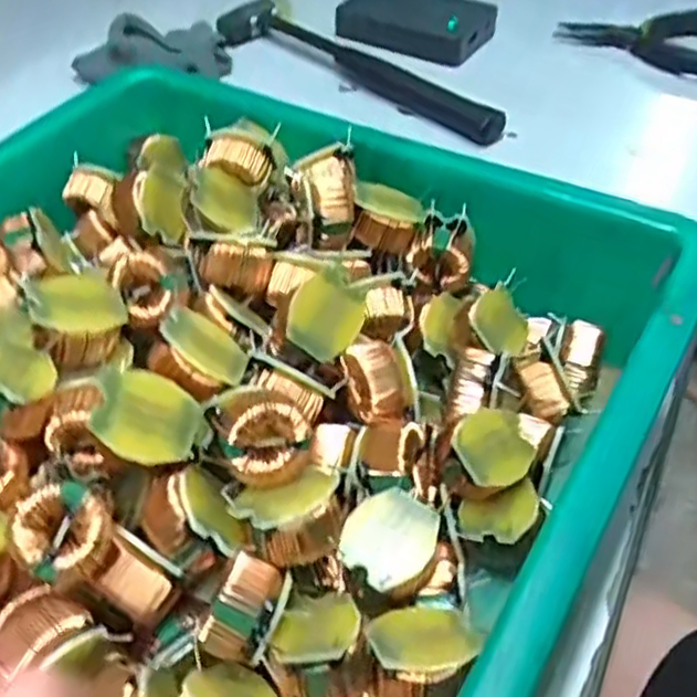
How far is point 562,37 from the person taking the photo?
548 mm

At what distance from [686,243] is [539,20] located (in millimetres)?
568

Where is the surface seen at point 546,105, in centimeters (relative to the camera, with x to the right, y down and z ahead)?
(15.7, -19.3, 61.0)

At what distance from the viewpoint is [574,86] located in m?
0.570

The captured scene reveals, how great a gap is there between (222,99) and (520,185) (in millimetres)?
150

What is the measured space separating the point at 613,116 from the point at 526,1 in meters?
0.252

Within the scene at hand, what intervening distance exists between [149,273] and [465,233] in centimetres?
13.0

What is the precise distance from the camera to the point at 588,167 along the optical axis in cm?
64.7

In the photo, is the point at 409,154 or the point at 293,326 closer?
the point at 293,326

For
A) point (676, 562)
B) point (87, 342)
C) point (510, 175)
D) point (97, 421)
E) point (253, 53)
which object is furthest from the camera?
point (676, 562)

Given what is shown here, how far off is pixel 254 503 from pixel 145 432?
38 mm

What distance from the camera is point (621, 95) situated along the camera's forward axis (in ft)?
1.808

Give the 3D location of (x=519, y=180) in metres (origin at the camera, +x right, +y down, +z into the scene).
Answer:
(0.068, -0.067, 0.308)

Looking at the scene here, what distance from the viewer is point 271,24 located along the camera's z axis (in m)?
0.557

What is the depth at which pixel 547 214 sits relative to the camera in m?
0.306

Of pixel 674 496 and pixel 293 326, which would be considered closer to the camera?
pixel 293 326

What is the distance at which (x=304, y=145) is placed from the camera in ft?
1.147

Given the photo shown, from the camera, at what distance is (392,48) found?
55.8 centimetres

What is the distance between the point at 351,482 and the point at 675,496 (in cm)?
105.2

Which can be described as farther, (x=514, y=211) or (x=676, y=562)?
(x=676, y=562)

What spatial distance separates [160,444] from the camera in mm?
219

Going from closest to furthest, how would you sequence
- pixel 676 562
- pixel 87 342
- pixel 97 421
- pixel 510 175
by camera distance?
pixel 97 421 < pixel 87 342 < pixel 510 175 < pixel 676 562

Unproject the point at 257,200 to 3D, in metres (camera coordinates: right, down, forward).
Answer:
(-0.038, -0.062, 0.316)
